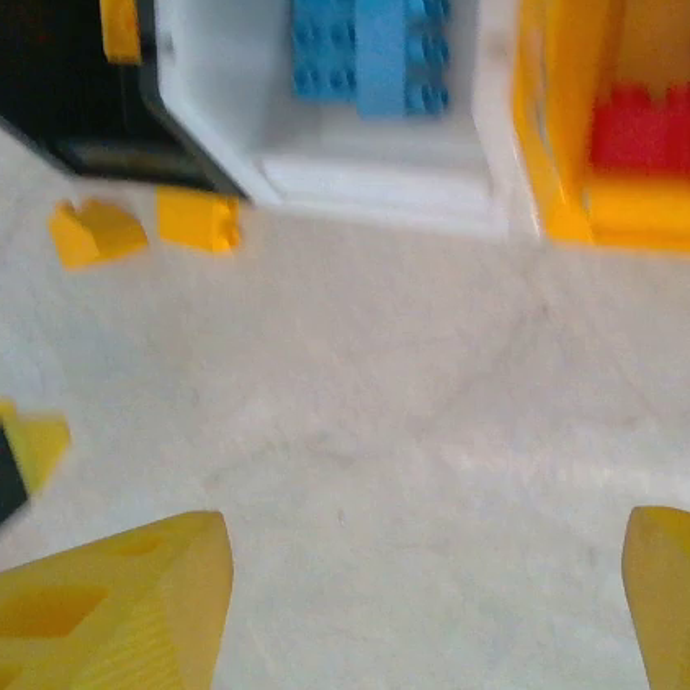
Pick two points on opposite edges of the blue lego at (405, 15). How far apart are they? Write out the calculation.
True size ~ 3.4 cm
Endpoints: (355, 15), (448, 15)
Apparent size = 448 - 355 = 93 px
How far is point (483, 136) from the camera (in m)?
0.17
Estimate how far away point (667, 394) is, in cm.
23.8
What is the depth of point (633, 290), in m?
0.23
